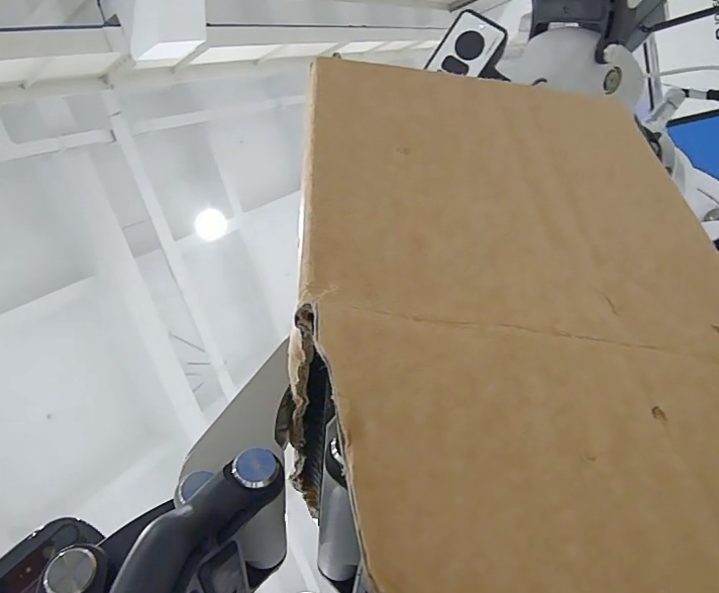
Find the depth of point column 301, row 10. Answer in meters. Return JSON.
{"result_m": 4.26}
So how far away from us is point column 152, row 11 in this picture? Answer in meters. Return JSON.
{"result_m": 2.65}
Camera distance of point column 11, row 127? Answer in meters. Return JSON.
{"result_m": 2.71}
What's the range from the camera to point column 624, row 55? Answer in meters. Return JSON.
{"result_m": 0.23}
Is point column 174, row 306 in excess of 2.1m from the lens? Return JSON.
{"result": true}
